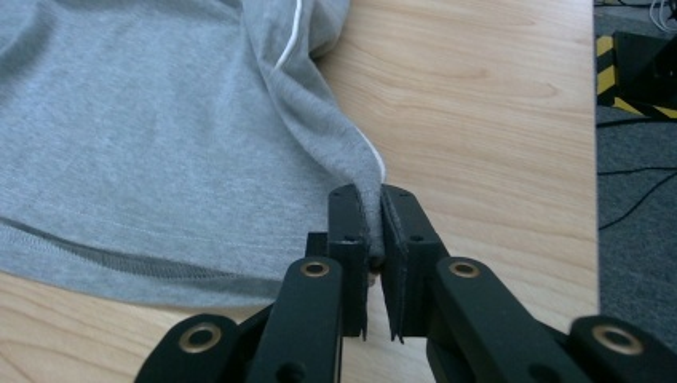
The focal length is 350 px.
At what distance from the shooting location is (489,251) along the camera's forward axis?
0.160m

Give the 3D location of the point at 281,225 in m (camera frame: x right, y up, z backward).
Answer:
(-0.026, -0.016, -0.160)

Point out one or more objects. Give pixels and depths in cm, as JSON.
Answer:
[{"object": "shorts", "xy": [120, 144], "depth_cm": 18.6}]

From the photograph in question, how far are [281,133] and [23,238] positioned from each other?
131 mm

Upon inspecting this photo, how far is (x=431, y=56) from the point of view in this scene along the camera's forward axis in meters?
0.225

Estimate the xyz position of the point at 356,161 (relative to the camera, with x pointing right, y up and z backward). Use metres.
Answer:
(0.007, 0.011, -0.128)

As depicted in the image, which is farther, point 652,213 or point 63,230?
point 652,213

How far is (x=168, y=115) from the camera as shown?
19.5 centimetres

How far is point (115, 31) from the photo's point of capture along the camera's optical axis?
23.1 centimetres

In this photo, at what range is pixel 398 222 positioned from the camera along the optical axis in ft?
0.282

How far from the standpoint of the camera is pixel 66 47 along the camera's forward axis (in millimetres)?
225

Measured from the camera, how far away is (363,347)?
0.462 ft

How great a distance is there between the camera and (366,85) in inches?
8.35

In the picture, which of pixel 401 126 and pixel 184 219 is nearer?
pixel 184 219

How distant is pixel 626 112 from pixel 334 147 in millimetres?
1243

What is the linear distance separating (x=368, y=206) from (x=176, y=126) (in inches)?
5.20

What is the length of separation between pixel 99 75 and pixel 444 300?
0.240 metres

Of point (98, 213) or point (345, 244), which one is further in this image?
point (98, 213)
